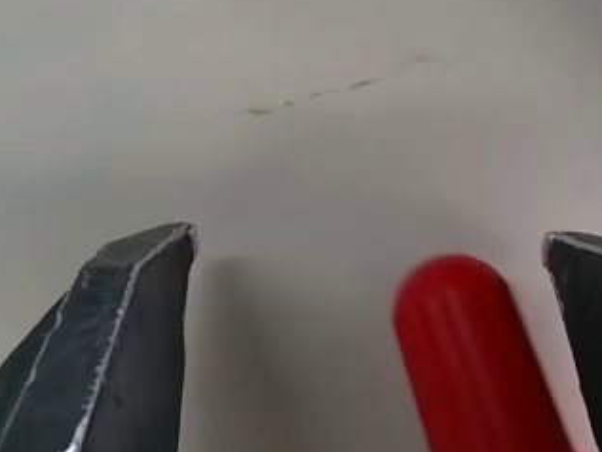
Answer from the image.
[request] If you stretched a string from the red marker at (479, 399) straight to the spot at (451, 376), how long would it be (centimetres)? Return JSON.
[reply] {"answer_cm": 0.5}
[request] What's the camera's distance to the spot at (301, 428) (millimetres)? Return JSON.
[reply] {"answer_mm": 107}
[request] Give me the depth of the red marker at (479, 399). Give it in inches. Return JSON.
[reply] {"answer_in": 3.8}
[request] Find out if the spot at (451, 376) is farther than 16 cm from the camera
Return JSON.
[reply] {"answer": false}
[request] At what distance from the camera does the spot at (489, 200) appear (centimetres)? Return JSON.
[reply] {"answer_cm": 11.7}
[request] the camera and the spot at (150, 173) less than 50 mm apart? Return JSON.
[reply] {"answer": false}
